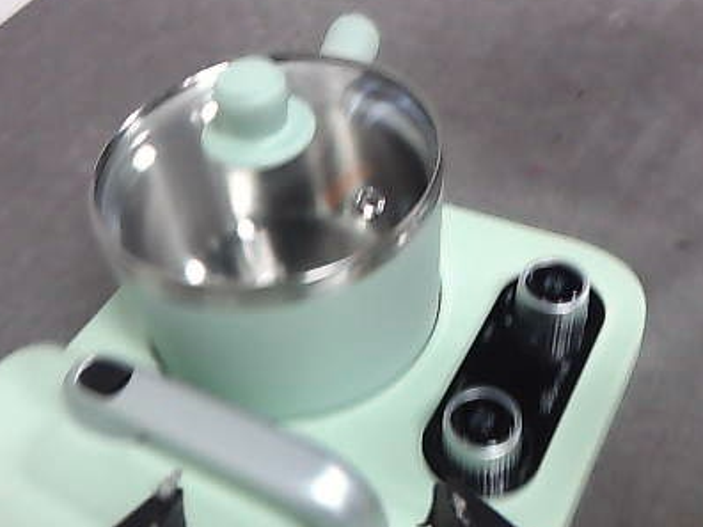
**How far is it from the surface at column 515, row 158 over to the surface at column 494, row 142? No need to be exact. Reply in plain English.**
Between the surface at column 515, row 158 and the surface at column 494, row 142, the distance is 23 millimeters.

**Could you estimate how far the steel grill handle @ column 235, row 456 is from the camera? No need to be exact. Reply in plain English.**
The distance from the camera to the steel grill handle @ column 235, row 456 is 282 millimeters.

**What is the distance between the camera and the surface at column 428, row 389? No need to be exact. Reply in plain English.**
Looking through the camera, the surface at column 428, row 389 is about 374 millimeters away.

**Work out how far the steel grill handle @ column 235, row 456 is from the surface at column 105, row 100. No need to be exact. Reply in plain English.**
Between the steel grill handle @ column 235, row 456 and the surface at column 105, row 100, the distance is 465 millimeters.

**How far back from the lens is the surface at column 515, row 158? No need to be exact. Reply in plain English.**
The surface at column 515, row 158 is at a depth of 568 millimeters.

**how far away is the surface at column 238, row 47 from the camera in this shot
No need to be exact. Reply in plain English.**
Measured from the camera, the surface at column 238, row 47 is 702 millimeters away.

